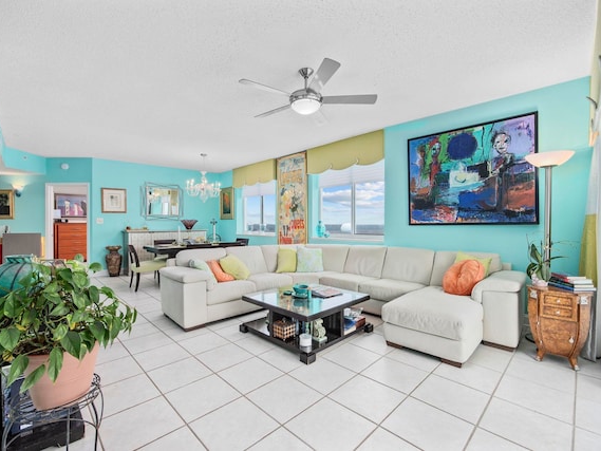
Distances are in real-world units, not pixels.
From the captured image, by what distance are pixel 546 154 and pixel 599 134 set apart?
0.42 meters

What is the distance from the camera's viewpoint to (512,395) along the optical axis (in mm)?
1995

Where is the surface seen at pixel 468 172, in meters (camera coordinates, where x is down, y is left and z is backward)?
(-0.65, -2.05, -3.64)

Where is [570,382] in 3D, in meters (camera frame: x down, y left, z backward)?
(1.13, -1.93, -2.16)

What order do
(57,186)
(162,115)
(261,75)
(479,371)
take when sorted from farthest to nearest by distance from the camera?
1. (57,186)
2. (162,115)
3. (261,75)
4. (479,371)

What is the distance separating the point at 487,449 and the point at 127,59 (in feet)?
12.0

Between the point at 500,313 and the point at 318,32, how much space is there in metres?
2.81

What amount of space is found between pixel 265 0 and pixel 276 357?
2656 mm

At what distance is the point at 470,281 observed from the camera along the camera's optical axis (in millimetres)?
2952

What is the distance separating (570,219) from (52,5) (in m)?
4.73

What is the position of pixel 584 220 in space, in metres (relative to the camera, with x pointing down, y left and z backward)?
(-0.05, -2.77, -2.95)

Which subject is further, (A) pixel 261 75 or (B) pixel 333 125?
(B) pixel 333 125

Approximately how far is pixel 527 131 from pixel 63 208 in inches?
420

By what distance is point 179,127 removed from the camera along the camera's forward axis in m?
4.19

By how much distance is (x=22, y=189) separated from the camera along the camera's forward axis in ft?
20.3

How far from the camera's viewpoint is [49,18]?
6.36 ft

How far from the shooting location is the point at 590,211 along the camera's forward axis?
2.76 metres

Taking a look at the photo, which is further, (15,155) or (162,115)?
(15,155)

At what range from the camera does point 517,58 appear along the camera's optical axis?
2599 mm

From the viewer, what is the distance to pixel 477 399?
1943mm

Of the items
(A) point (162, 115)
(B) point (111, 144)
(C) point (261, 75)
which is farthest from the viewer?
(B) point (111, 144)

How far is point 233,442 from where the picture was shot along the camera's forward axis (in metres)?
1.53

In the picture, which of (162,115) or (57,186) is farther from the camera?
(57,186)
